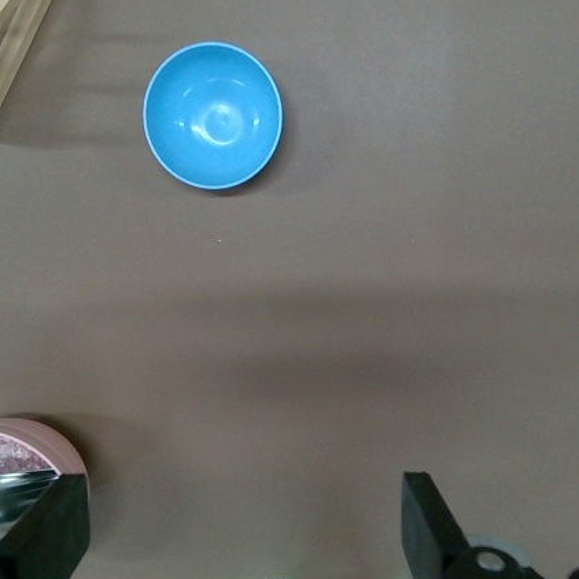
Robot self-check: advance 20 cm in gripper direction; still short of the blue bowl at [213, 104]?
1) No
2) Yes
2) Yes
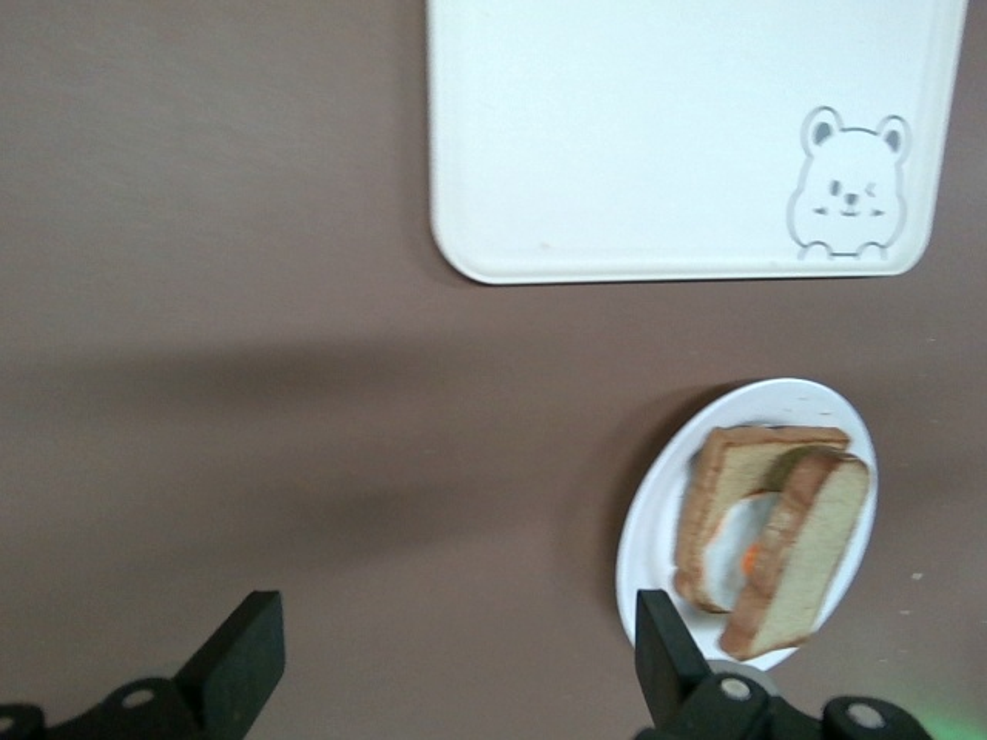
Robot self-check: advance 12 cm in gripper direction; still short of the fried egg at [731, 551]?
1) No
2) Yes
2) Yes
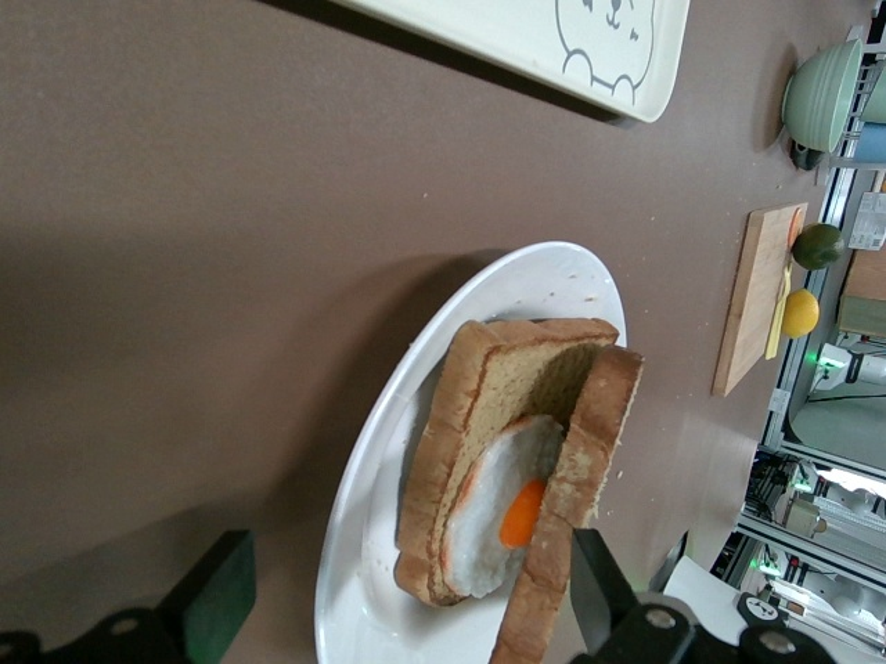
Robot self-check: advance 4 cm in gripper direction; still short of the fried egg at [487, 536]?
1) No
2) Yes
2) Yes
